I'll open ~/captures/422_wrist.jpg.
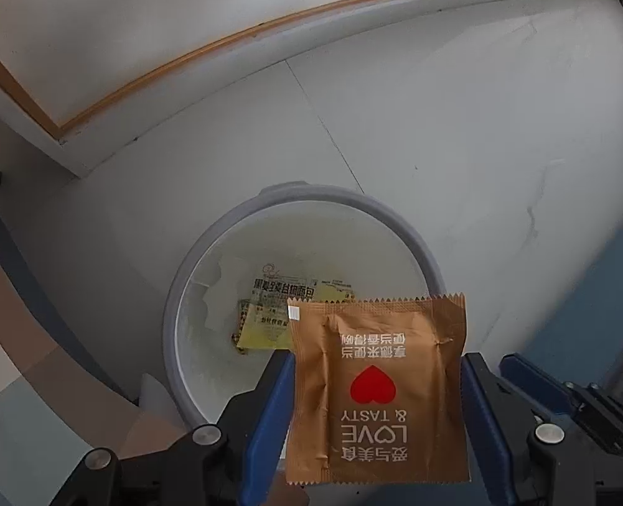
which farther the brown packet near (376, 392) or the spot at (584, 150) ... The spot at (584, 150).
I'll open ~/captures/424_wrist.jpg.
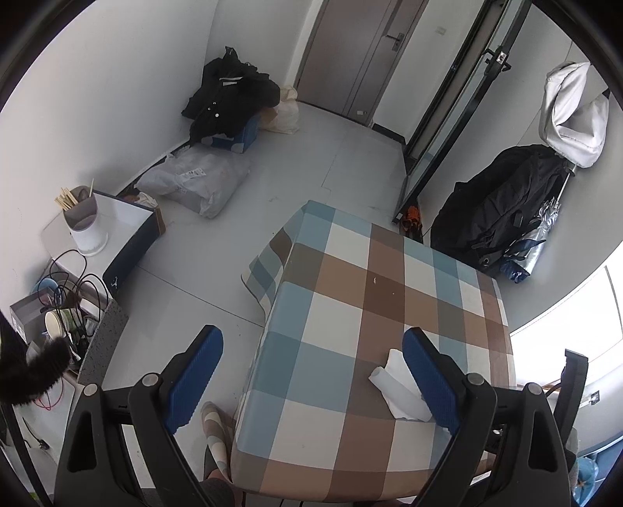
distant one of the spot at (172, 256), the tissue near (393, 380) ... The spot at (172, 256).
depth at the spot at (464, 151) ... 790 mm.
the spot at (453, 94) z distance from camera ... 1209 mm.
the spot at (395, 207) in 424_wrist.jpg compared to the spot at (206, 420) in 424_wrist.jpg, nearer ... The spot at (206, 420) in 424_wrist.jpg.
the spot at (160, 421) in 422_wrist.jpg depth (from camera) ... 176 mm.
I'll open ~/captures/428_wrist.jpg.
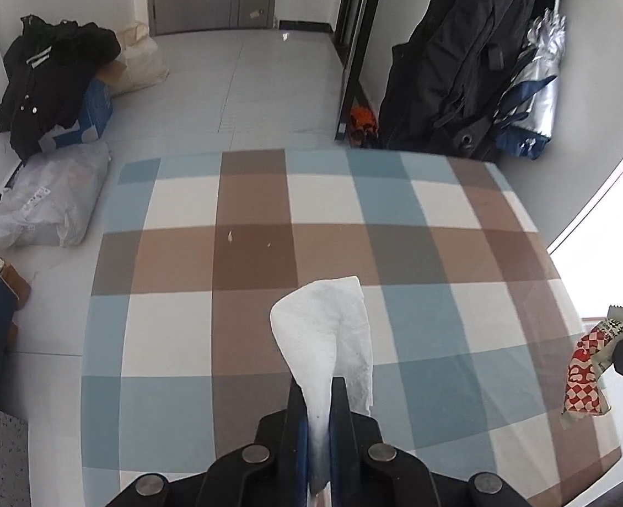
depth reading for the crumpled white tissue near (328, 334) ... 111 mm.
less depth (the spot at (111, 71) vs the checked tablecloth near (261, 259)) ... The checked tablecloth near (261, 259).
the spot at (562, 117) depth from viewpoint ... 346 mm.
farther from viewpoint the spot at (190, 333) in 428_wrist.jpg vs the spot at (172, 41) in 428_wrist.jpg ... The spot at (172, 41) in 428_wrist.jpg.
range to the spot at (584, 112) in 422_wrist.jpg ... 631 mm.
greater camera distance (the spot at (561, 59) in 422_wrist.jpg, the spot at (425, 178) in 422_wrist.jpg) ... The spot at (561, 59) in 422_wrist.jpg.
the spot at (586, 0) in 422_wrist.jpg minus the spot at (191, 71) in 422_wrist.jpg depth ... 350 mm.
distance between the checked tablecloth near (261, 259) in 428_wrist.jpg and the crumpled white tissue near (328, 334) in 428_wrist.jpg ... 159 mm.
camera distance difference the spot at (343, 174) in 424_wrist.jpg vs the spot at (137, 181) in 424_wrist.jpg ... 577 mm.
